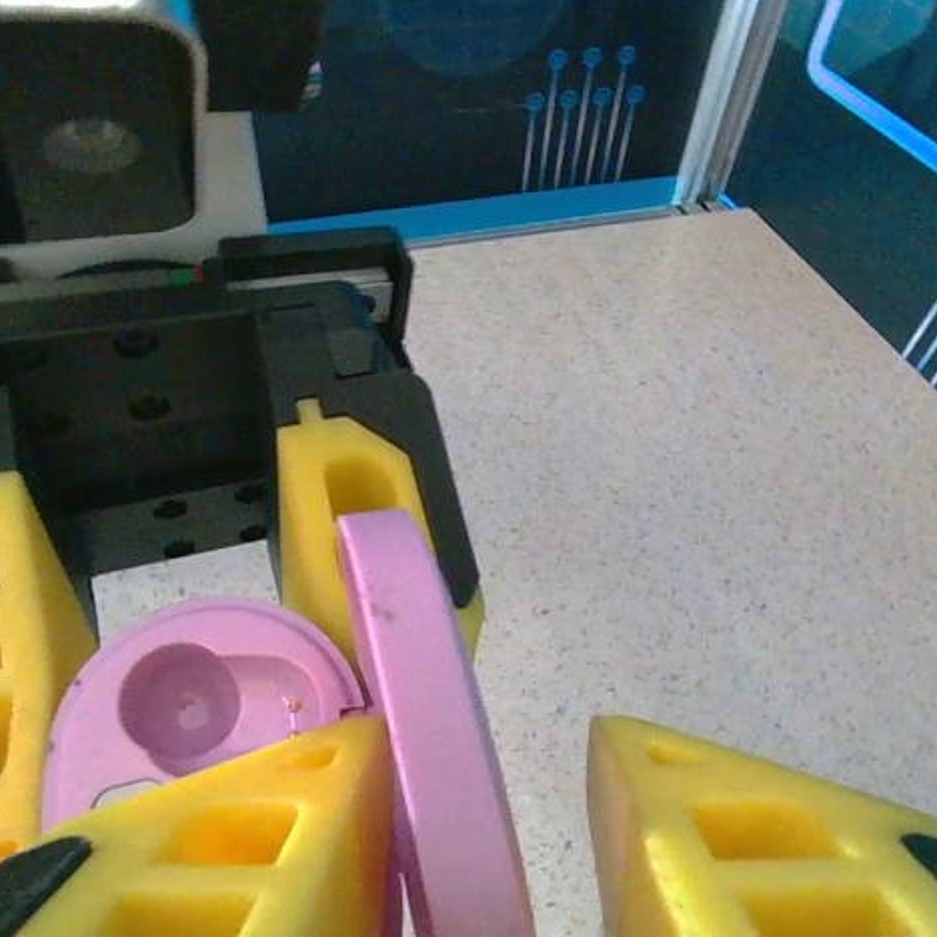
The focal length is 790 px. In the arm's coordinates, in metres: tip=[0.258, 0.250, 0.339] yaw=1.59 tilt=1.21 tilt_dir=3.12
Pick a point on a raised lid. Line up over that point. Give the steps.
Raised lid: at (423, 695)
Where the gripper would land: (489, 755)
Offset right in the image ≈ -0.008 m
Offset up in the image ≈ -0.006 m (measured parallel to the ground, though from here the point appears above the landing spot)
Image right, in the arm's axes = (cos(yaw), sin(yaw)) = (cos(1.59), sin(1.59)) = (-0.019, 1.000)
Image up, in the arm's axes = (-sin(yaw), cos(yaw)) = (-1.000, -0.019)
Move = offset right × image right + offset up × image up = -0.008 × (-0.019, 1.000) + (-0.006) × (-1.000, -0.019) = (0.006, -0.008) m
New position = tip + move = (0.258, 0.250) + (0.006, -0.008) = (0.264, 0.242) m
Length of the move = √(0.006² + (-0.008)²) = 0.010 m
Lined up already (within 0.02 m)? 0.010 < 0.02, so yes
